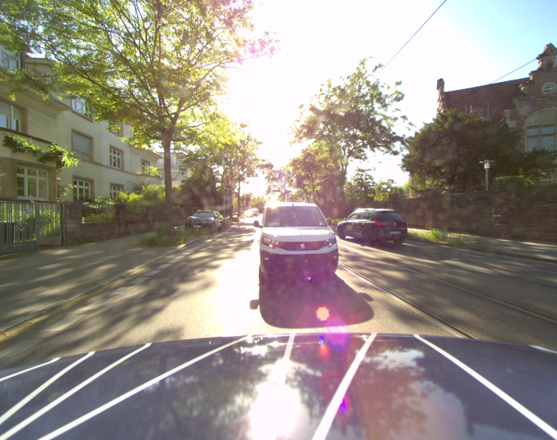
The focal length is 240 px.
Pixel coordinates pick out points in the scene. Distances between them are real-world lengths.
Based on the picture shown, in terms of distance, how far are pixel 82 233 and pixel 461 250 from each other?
51.6 ft

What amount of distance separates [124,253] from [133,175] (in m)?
18.0

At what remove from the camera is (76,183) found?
18991mm

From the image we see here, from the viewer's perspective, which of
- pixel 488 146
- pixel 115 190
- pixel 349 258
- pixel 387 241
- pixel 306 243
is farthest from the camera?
pixel 115 190

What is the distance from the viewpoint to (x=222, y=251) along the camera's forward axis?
33.4 feet

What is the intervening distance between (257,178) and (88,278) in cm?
3996

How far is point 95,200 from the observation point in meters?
19.1

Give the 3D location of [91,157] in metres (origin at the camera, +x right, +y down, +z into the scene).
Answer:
(-13.94, -4.72, 18.85)

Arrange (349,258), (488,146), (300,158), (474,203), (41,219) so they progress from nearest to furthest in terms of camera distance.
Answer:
(349,258)
(41,219)
(474,203)
(488,146)
(300,158)

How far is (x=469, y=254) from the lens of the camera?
28.2 feet

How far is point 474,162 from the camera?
15910 mm

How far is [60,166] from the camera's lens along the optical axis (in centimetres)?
1471

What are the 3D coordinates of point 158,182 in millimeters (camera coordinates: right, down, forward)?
(-13062, -4175, 27227)

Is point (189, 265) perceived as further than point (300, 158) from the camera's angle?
No

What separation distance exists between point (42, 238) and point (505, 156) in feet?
91.0

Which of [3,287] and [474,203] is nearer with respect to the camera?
[3,287]

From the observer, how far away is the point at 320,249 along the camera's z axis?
538 cm

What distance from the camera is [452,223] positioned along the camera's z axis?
13310mm

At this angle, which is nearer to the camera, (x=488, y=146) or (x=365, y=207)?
(x=488, y=146)

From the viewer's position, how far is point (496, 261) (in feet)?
24.3

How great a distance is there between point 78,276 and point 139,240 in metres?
6.96

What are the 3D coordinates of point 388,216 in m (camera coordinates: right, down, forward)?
(4.51, -0.15, 9.48)

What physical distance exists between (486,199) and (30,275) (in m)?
17.2
